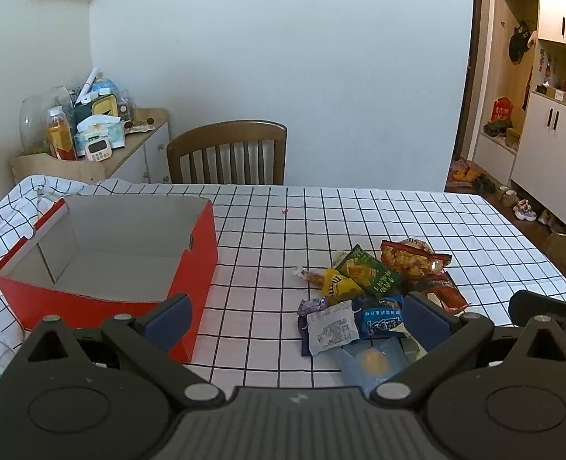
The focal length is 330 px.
Depth to point (534, 240), please.
1861 mm
How far from the camera would you say point (474, 257) is?
523 mm
Camera distance of point (313, 70)?
1158 mm
Given 1000 mm, is point (242, 218) nearer the camera than that? Answer yes or no.
yes
how much further is point (355, 12) than point (391, 325) from the cam
660 mm
Find the depth of point (246, 14).
1025 mm
